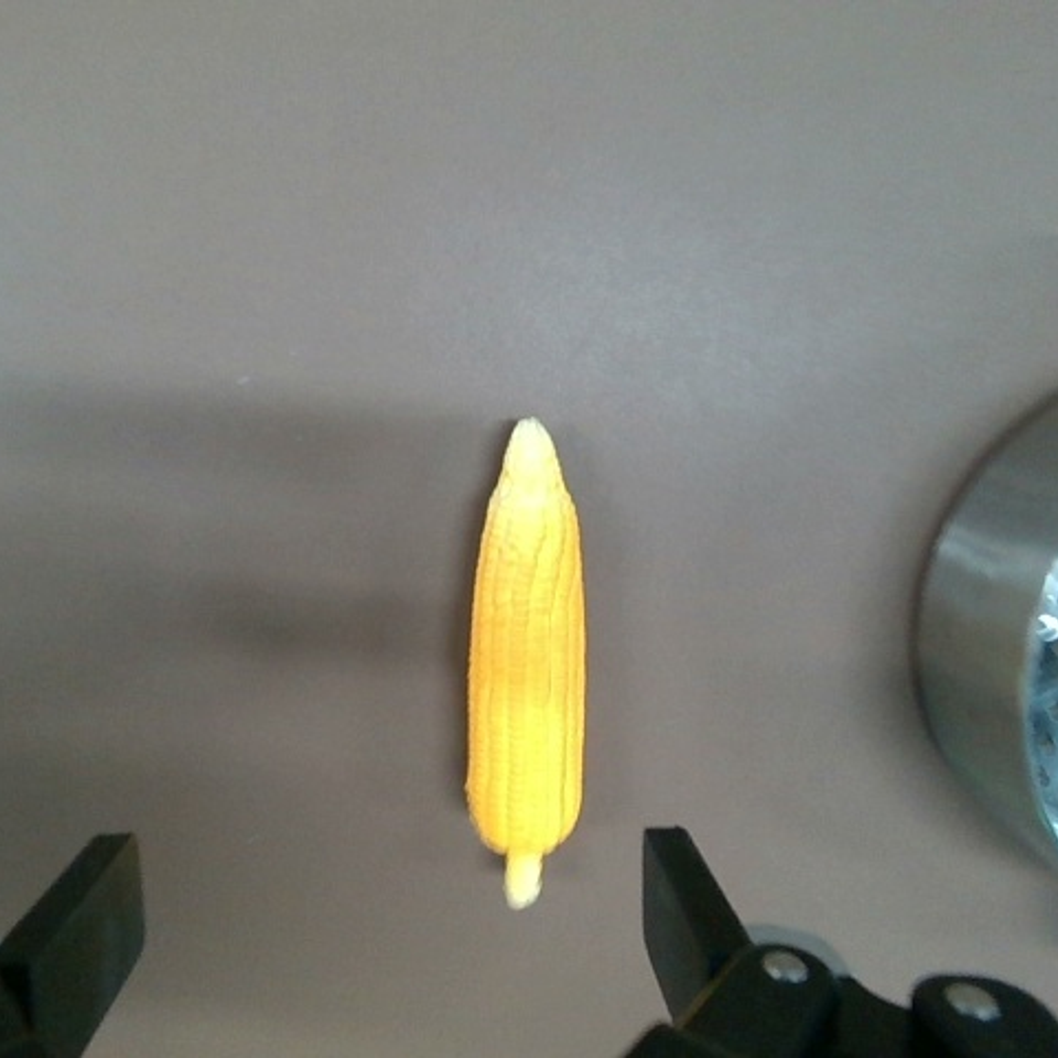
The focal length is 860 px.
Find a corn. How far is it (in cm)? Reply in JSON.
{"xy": [527, 660], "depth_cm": 32.5}
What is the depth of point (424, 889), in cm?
39.8
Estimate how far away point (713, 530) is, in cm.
36.2
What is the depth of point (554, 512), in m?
0.325
